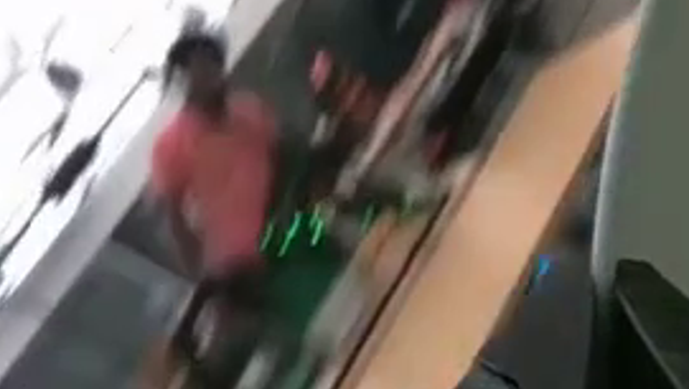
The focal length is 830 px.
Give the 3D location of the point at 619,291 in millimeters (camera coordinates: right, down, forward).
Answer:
(31, 11, 90)

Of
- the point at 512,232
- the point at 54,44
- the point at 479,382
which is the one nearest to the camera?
the point at 479,382

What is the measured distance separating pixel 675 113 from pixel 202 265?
9.692 ft

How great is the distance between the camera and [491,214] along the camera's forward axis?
217.8cm

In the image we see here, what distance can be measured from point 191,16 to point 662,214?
9.951 feet

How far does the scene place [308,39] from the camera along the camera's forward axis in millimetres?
3015

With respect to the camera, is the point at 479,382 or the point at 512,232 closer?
the point at 479,382

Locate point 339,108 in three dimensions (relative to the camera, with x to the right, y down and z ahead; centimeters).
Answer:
(-0.8, -31.2, 302.3)

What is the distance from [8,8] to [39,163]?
523mm

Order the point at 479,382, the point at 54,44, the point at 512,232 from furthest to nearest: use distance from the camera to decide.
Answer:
1. the point at 54,44
2. the point at 512,232
3. the point at 479,382

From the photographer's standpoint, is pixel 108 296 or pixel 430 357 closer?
pixel 430 357

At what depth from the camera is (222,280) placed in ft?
9.900

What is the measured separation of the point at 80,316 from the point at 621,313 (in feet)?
10.198

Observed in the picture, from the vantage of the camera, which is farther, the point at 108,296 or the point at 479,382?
the point at 108,296

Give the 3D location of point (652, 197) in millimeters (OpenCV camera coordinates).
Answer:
(46, 1, 118)

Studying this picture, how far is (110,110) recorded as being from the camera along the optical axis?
301.8 cm

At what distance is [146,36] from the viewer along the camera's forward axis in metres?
3.025

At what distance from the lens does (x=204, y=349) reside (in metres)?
3.015

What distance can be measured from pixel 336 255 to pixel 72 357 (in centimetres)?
92.6

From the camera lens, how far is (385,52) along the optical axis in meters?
3.020

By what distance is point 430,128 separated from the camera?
10.031 ft

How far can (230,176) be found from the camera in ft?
9.894

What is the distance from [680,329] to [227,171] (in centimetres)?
296.9
